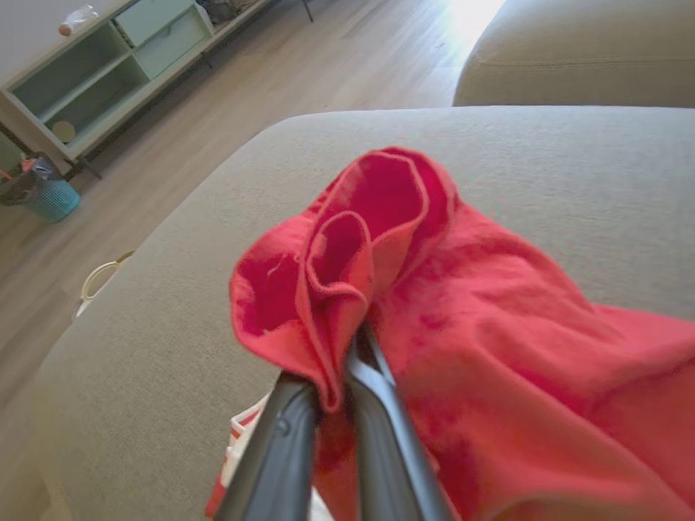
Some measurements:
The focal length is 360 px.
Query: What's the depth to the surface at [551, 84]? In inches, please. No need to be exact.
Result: Roughly 17 inches.
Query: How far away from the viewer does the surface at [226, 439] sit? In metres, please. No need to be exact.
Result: Roughly 0.21 metres.
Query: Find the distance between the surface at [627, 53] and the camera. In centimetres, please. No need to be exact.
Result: Roughly 38 centimetres.
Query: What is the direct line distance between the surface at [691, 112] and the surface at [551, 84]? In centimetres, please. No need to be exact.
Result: Roughly 20 centimetres.
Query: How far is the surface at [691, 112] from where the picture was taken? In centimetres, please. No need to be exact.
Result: Roughly 25 centimetres.
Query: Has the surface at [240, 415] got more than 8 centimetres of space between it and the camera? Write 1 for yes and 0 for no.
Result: 1
